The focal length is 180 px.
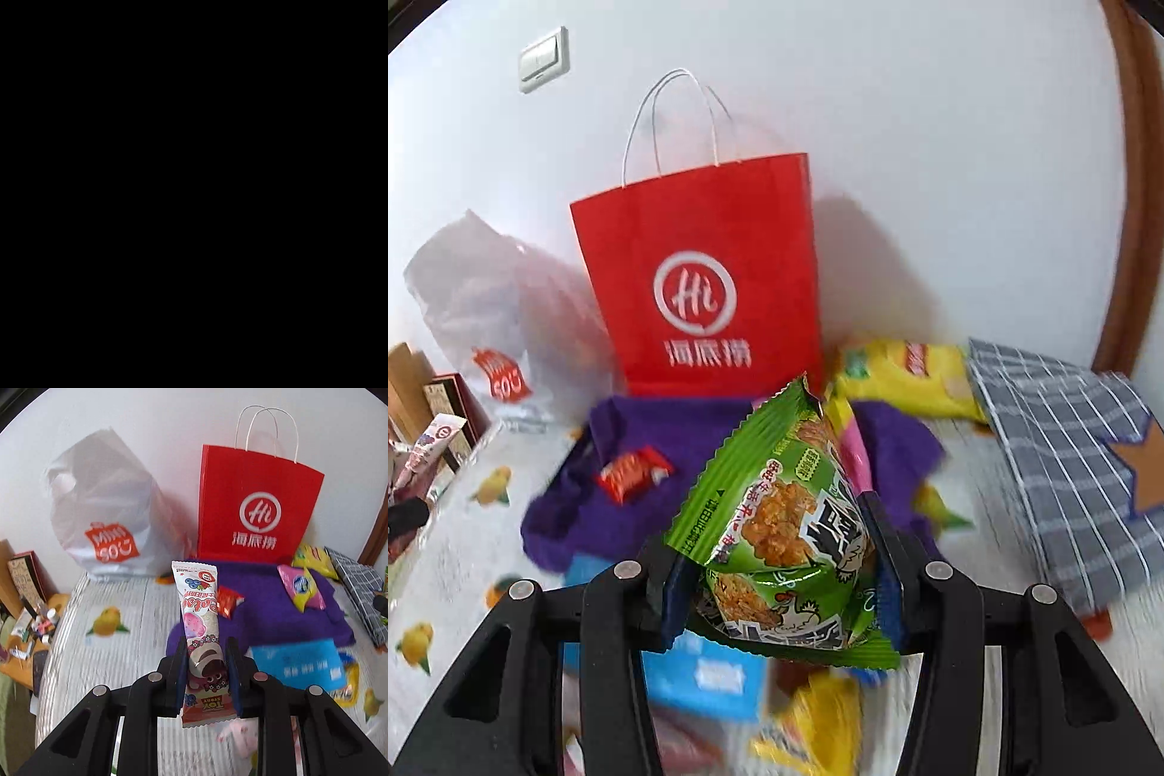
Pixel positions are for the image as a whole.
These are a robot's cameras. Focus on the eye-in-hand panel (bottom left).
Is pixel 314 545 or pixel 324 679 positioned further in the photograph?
pixel 314 545

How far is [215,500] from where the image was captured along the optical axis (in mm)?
308

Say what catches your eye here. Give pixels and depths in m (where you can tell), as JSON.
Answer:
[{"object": "red paper bag", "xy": [255, 507], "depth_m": 0.313}, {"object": "blue tissue pack", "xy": [297, 662], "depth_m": 0.198}, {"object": "cluttered wooden shelf", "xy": [7, 603]}, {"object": "pink-yellow packet", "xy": [302, 586], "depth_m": 0.321}, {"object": "white Miniso plastic bag", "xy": [106, 522], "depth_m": 0.265}, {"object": "purple towel", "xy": [264, 608], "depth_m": 0.338}]

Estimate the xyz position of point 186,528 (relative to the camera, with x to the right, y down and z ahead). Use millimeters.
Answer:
(-20, -140, 465)

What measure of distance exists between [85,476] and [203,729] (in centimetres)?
37.2

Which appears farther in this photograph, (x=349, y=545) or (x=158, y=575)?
(x=349, y=545)

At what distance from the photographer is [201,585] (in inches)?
5.20

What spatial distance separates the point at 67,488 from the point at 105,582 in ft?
0.781

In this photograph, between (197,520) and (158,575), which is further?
(197,520)

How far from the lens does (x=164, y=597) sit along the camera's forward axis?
356 mm

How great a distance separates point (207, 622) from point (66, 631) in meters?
0.312

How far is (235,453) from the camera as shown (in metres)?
0.242

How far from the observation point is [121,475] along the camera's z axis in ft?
0.723

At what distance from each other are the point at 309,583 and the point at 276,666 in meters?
0.206

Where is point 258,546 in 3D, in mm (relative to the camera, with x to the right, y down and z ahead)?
(136, -77, 371)

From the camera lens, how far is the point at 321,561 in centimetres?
42.6

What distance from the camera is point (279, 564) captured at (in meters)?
0.396

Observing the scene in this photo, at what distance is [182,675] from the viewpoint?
8.6cm
